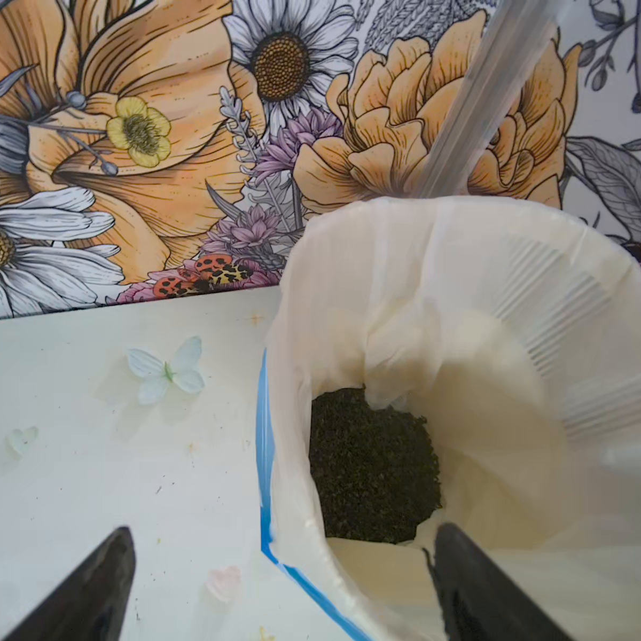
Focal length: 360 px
What forward distance along the approach axis separates the fingertips from the bin at 558,311 (inches)? Return JSON.

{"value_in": 8.7}

does the gripper need to shift right to line up with the bin at 558,311
Return JSON.

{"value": true}

